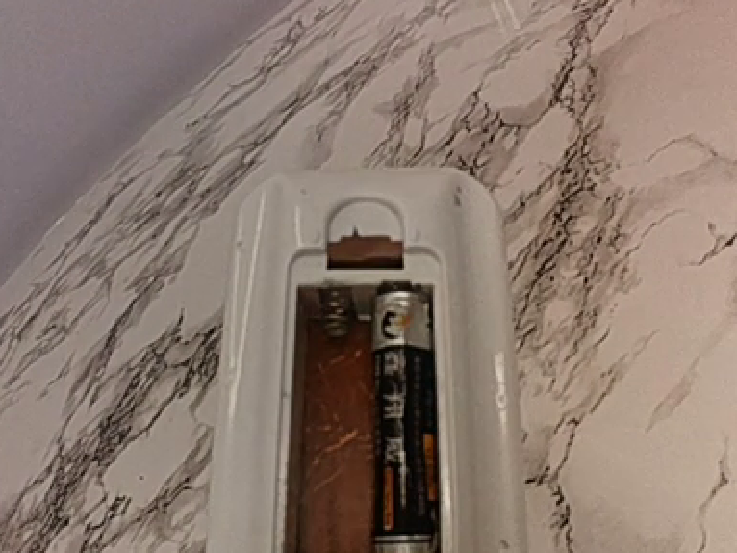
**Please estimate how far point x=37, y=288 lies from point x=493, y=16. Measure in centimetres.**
39cm

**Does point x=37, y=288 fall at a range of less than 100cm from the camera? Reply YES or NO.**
YES

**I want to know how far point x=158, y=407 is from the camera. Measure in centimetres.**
29cm

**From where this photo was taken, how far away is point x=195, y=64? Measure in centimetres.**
61cm

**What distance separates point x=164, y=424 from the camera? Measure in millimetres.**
280mm

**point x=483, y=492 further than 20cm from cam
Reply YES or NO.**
NO

